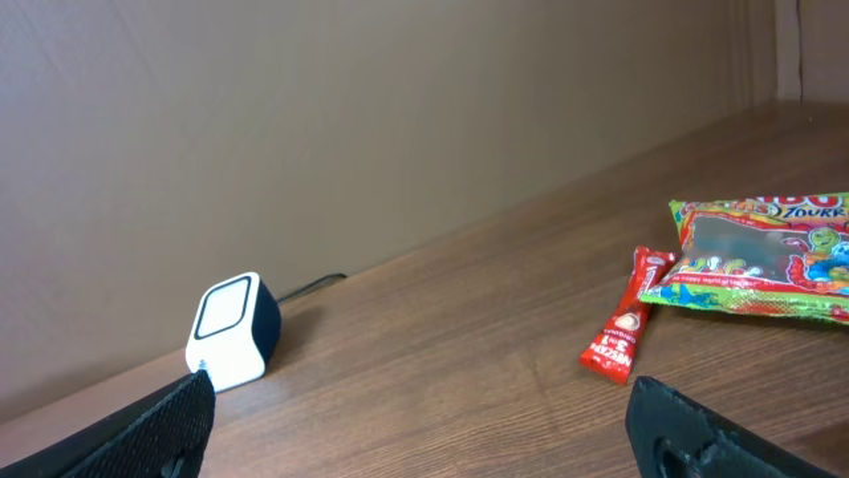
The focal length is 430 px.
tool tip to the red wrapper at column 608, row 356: 0.266 metres.
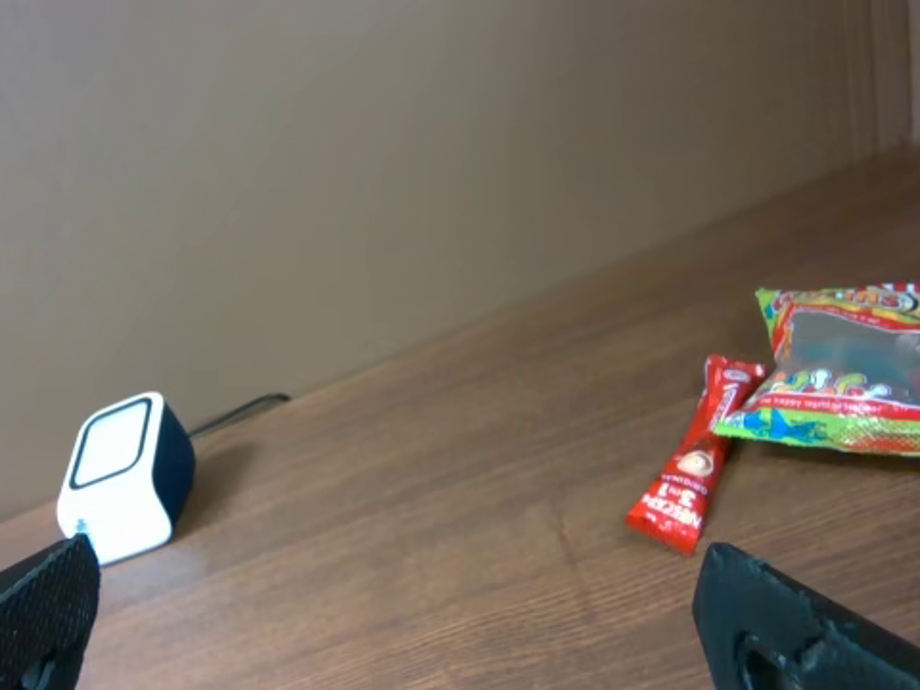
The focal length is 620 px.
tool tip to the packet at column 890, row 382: 0.328 metres.
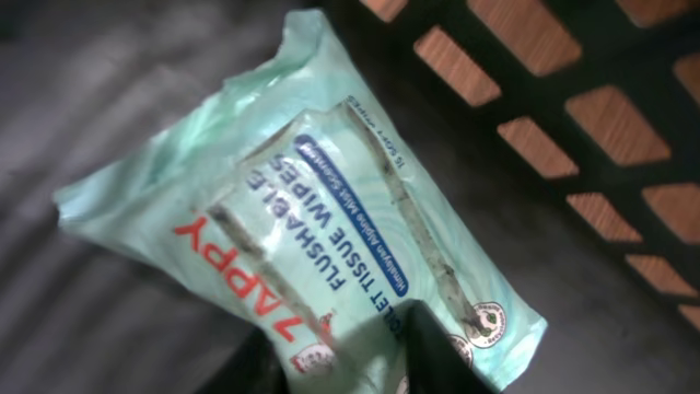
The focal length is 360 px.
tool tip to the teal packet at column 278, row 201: 0.042 metres.
